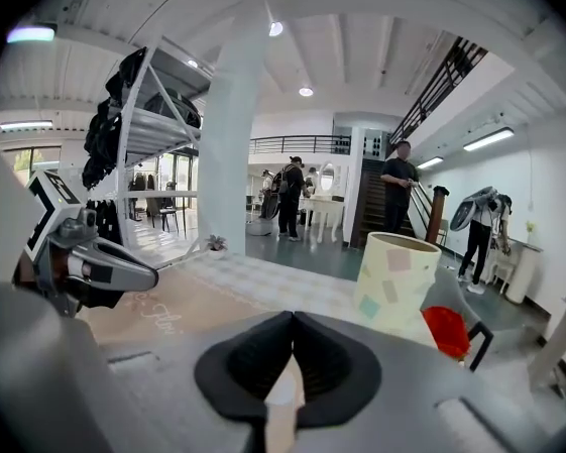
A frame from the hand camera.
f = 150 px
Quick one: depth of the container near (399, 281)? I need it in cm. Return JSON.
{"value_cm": 23.4}
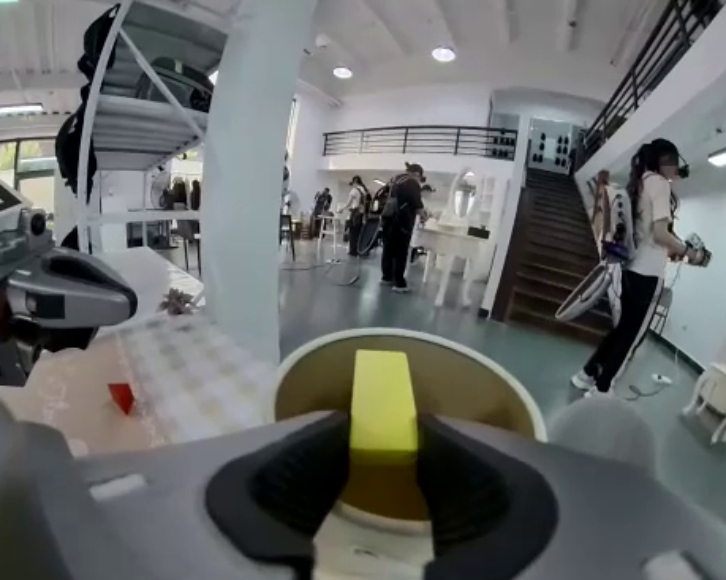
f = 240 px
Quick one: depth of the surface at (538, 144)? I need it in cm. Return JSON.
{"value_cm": 426.2}
